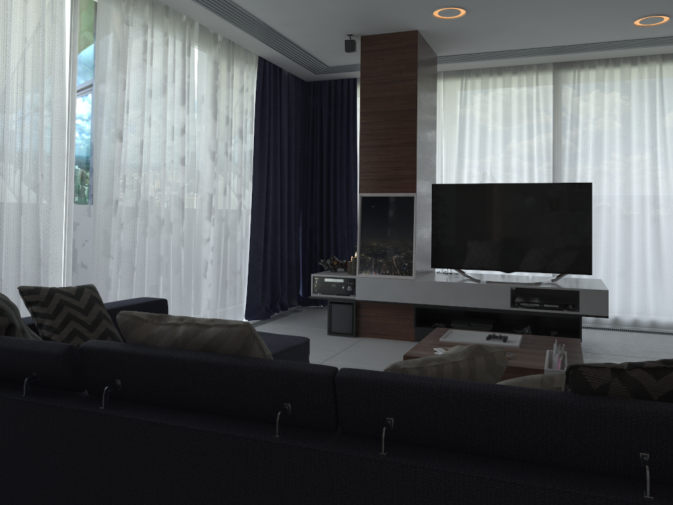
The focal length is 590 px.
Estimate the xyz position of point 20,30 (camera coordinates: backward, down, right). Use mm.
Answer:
(-3213, -1245, -1782)

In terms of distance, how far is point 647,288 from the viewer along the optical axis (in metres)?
5.52

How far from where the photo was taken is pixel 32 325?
266 cm

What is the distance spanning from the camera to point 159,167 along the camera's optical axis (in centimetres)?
430

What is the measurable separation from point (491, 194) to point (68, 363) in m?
3.65

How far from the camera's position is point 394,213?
4.83m

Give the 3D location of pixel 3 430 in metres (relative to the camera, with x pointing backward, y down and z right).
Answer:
(-1.81, 0.53, -1.00)

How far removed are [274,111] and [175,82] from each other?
160 centimetres

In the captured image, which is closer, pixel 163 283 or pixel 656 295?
pixel 163 283

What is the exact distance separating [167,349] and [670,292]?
519cm

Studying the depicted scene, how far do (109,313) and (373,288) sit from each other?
2.32m

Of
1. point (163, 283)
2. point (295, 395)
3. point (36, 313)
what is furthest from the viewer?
point (163, 283)

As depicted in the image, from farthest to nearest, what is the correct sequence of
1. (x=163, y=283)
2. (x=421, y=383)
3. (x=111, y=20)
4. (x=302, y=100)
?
1. (x=302, y=100)
2. (x=163, y=283)
3. (x=111, y=20)
4. (x=421, y=383)

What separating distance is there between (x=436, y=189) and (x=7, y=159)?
3117 millimetres

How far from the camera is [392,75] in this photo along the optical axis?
15.7 feet

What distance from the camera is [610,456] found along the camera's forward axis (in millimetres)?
1293

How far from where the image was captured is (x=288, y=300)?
6.52 metres

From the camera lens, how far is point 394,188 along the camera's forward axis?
4.83 m

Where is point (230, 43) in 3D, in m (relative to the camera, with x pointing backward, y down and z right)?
(-5.10, -1.86, -0.95)

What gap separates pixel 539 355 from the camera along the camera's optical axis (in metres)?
2.88

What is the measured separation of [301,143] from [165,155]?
2.52 metres

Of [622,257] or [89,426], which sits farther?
[622,257]

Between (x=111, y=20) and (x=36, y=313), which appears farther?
(x=111, y=20)
